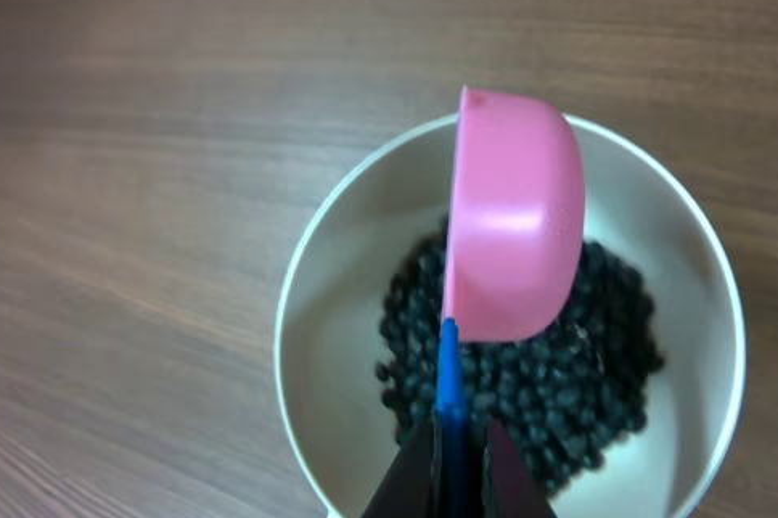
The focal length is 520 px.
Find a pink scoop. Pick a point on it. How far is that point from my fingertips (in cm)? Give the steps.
Where the fingertips would meet: at (461, 444), depth ≈ 9.5 cm
Pink scoop: at (520, 184), depth ≈ 12.6 cm
Forward = object depth - fingertip depth = 12.6 - 9.5 = 3.1 cm
Right of the fingertips ≈ 1.4 cm
Down from the fingertips ≈ -5.1 cm
Total distance = √(forward² + right² + down²) = √(3.1² + 1.4² + (-5.1)²) = 6.1 cm
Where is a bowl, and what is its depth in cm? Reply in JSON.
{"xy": [626, 502], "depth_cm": 18.0}
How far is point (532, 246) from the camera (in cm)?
12.5
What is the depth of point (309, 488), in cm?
29.9
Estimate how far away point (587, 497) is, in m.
0.201
